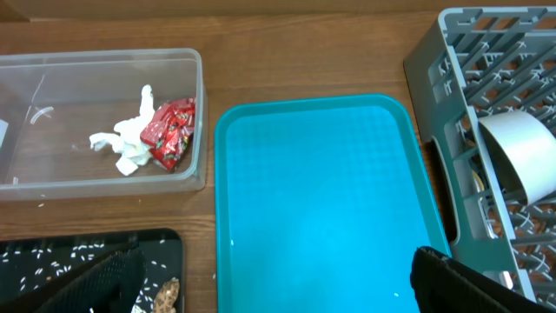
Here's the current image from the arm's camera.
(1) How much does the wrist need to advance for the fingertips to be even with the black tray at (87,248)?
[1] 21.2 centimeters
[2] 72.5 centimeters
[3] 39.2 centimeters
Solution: 1
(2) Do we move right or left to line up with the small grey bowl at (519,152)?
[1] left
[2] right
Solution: 2
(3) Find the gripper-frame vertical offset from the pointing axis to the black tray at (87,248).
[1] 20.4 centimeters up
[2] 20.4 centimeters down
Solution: 2
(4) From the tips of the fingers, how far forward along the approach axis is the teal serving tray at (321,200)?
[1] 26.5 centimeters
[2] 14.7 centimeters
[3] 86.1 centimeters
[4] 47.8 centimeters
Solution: 1
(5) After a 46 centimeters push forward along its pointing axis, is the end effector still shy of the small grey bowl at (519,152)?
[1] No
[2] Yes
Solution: 1
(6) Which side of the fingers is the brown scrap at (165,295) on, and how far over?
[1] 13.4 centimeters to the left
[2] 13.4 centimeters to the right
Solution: 1
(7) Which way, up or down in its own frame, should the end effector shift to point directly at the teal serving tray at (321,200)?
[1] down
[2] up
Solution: 1
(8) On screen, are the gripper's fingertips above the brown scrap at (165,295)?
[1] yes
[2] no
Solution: 1
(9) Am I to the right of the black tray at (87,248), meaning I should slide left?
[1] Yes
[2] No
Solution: 1
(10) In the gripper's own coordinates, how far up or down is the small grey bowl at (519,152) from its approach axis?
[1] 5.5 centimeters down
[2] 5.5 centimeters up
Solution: 1
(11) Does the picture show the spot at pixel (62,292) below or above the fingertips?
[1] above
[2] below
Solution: 2
